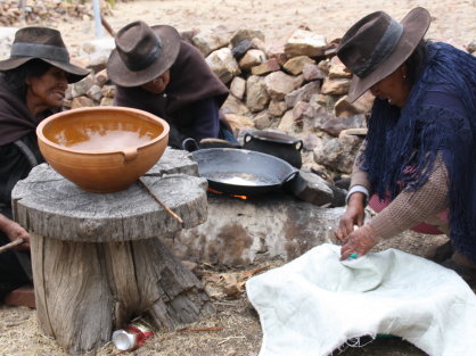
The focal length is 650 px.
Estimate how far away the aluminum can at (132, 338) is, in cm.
270.7
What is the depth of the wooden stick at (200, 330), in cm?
279.9
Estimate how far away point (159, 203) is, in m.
2.437
